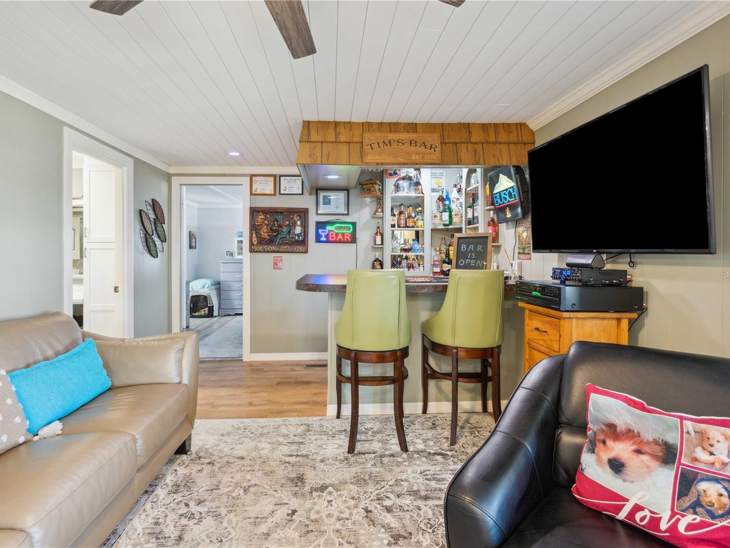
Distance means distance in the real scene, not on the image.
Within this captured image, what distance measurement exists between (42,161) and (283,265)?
7.87 ft

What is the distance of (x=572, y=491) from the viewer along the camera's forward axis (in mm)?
1102

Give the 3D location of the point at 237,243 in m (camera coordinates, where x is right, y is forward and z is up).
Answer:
(-3.04, 7.75, 0.73)

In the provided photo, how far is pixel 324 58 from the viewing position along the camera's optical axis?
1.85m

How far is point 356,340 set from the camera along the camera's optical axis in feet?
6.83

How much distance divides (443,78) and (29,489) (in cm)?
270

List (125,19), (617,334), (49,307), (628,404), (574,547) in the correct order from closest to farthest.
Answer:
1. (574,547)
2. (628,404)
3. (125,19)
4. (617,334)
5. (49,307)

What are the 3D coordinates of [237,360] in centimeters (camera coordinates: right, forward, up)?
(-165, 418, -110)

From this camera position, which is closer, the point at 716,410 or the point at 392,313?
the point at 716,410

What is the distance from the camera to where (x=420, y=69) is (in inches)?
78.0

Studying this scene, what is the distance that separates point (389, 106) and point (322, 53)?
80 centimetres

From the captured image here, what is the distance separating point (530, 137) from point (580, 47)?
1.10 m

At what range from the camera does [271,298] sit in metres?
4.21

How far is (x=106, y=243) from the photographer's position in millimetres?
3265

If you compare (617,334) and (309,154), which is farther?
(309,154)

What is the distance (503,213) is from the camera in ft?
9.95

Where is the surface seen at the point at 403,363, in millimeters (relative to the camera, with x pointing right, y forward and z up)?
(256, 2267, -613)

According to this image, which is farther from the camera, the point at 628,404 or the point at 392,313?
the point at 392,313

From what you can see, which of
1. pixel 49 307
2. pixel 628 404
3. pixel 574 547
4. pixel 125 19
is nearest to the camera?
pixel 574 547

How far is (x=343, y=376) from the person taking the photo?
90.3 inches

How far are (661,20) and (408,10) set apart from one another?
123 centimetres

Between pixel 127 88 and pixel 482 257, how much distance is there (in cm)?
290

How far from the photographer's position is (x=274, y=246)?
4.18 m
